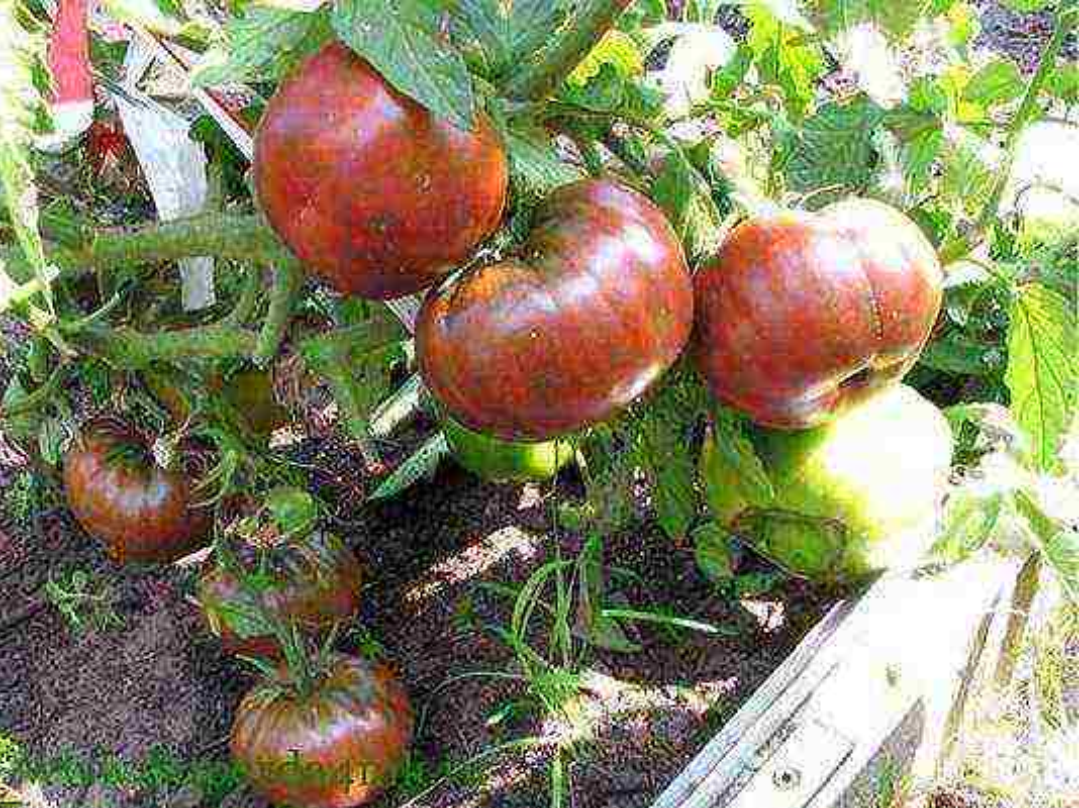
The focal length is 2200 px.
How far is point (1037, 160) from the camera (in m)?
1.026
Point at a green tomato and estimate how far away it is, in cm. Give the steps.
Position in the image: (843, 489)
Edges: (720, 522), (950, 459)
Size in the image = sqrt((950 - 720)^2 + (522 - 459)^2) = 238 px
Real size: about 10.3 cm
Distance from the camera = focal length * real size / size in the image = 2200 * 10.3 / 238 = 95.2 cm
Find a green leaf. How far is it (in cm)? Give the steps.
Position in the image: (1043, 370)
Edges: (1039, 285), (1045, 471)
Size in the image = sqrt((1045 - 1039)^2 + (471 - 285)^2) = 186 px
Real size: about 7.3 cm
Distance from the camera = focal length * real size / size in the image = 2200 * 7.3 / 186 = 86.3 cm
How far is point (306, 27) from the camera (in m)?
0.718
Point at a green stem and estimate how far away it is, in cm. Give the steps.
Position in the image: (166, 247)
Edges: (7, 263), (273, 233)
Size in the image = sqrt((273 - 7)^2 + (263 - 233)^2) = 268 px
Real size: about 10.8 cm
Distance from the camera = focal length * real size / size in the image = 2200 * 10.8 / 268 = 88.7 cm
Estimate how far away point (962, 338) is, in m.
1.071
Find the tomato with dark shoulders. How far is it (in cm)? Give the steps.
Position in the image: (372, 178)
Edges: (267, 108), (475, 247)
Size in the image = sqrt((475 - 267)^2 + (247 - 108)^2) = 250 px
Real size: about 8.1 cm
Distance from the camera = focal length * real size / size in the image = 2200 * 8.1 / 250 = 71.3 cm
